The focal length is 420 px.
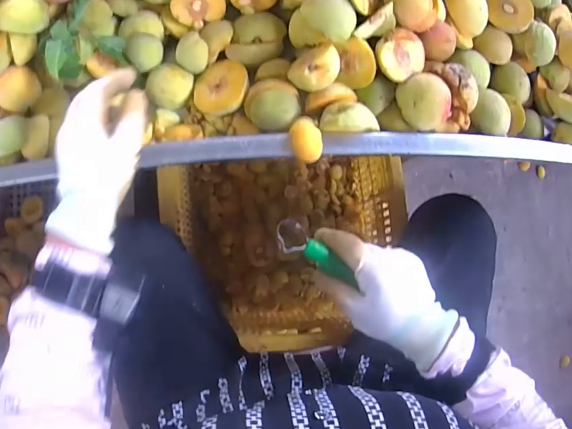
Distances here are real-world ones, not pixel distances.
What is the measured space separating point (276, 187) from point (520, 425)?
614 millimetres

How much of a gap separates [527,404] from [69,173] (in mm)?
455

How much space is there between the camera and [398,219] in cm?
61.0

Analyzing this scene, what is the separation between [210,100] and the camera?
43.9 centimetres

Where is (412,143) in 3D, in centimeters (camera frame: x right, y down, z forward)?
(13.5, -7.5, 42.3)

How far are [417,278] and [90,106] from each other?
32.9cm

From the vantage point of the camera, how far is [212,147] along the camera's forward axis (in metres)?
0.406

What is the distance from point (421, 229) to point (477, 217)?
0.275 feet

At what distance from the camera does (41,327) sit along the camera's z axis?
0.877ft

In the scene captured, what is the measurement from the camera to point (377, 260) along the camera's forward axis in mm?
362

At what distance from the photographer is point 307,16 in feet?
1.264

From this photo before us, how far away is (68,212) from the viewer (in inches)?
12.11

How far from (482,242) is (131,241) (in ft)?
1.373

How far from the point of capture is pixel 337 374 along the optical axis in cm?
42.0

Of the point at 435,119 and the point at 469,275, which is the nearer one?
the point at 435,119

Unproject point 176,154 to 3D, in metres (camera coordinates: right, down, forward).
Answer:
(-0.106, -0.060, 0.400)

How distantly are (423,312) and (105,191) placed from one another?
0.947 ft

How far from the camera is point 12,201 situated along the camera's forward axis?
82.9 cm

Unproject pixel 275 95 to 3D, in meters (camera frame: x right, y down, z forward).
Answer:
(-0.006, -0.122, 0.419)
